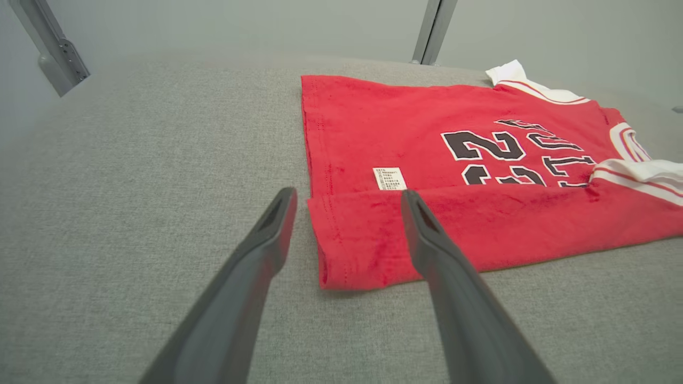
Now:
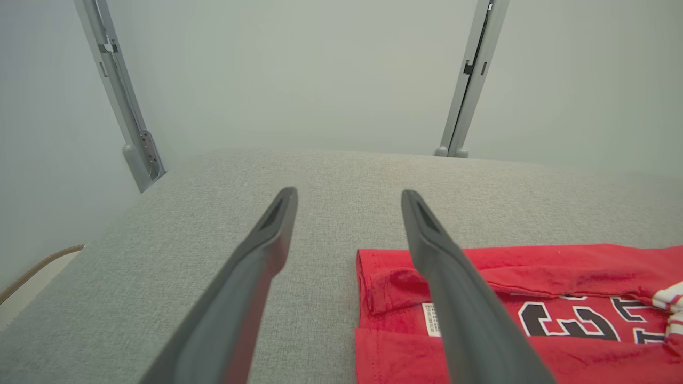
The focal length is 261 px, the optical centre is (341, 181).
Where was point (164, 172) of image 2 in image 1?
[98, 91]
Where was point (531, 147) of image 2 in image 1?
[504, 66]
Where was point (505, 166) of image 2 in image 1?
[475, 75]
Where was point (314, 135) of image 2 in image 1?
[271, 44]
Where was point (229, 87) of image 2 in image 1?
out of view
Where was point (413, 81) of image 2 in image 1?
out of view
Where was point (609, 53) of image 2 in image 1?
out of view
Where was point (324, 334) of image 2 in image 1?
hidden
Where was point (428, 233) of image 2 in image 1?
on the gripper
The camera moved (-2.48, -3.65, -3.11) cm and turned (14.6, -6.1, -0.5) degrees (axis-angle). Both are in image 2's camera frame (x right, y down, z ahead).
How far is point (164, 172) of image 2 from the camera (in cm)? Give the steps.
Same point in image 1: (98, 91)
Lens distortion: too large to triangulate
Estimated depth ≈ 94.0 cm
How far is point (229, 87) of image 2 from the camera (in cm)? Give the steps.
Same point in image 1: out of view, so can't triangulate
Estimated depth ≈ 78.0 cm
